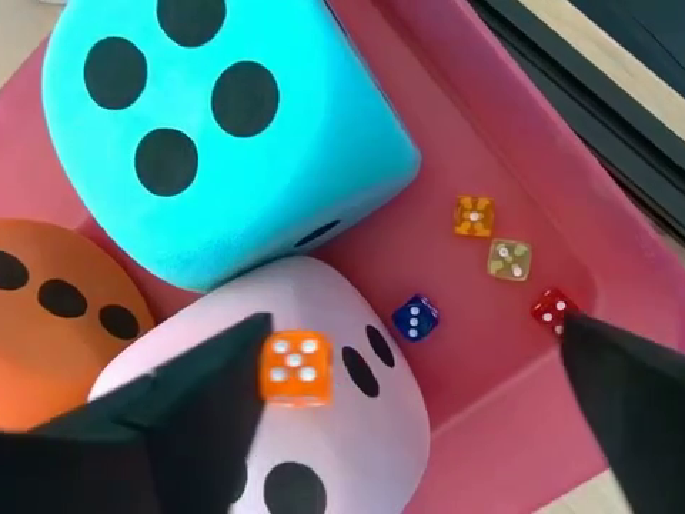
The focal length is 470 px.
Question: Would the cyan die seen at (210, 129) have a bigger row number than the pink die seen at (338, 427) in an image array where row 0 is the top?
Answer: no

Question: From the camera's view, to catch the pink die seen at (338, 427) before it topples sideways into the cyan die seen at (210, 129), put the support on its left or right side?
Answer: left

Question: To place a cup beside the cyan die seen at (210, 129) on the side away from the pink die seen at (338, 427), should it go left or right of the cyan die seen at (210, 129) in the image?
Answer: left

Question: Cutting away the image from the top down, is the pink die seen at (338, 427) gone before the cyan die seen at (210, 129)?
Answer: no

